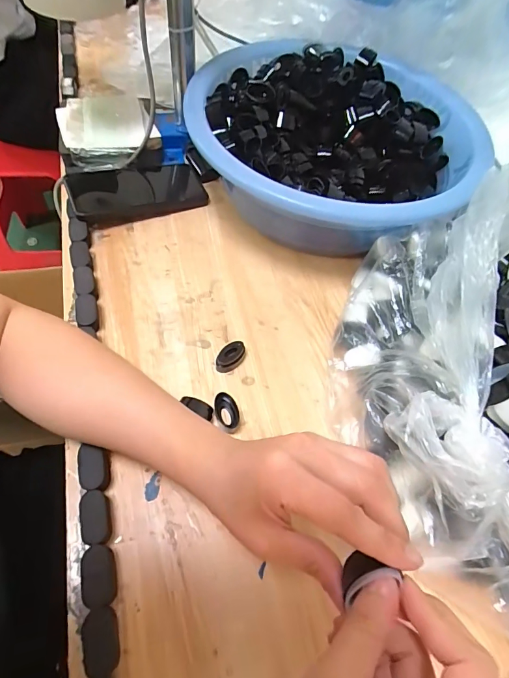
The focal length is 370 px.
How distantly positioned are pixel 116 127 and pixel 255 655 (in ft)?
1.902

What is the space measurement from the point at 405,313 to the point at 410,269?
0.048 meters

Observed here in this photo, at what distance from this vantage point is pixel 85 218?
0.422m

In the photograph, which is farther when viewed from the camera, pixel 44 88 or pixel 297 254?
pixel 44 88

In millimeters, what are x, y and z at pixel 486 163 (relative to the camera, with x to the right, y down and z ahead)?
(258, -195, 415)

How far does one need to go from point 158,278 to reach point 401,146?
34.2 cm

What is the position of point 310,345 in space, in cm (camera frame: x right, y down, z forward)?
(5.9, 0.7, 39.4)

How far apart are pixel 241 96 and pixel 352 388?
15.61 inches

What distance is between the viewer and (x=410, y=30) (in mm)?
532

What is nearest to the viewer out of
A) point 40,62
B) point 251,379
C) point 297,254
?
point 251,379

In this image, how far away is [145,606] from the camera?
0.856 feet

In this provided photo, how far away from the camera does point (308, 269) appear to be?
448 millimetres

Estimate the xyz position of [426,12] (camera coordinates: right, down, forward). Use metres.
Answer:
(0.237, -0.452, 0.515)

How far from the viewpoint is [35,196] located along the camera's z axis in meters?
1.367

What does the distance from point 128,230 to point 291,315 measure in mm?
224

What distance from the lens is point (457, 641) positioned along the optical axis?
15.3cm

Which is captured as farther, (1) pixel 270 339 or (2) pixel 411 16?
(2) pixel 411 16

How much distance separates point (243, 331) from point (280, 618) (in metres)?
0.243

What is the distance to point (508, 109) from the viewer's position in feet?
1.584

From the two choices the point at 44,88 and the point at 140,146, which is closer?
the point at 140,146

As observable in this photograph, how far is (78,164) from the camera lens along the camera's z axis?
0.462 metres

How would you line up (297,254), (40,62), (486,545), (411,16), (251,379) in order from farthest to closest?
(40,62) → (411,16) → (297,254) → (251,379) → (486,545)

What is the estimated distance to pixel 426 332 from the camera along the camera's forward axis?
1.112 feet
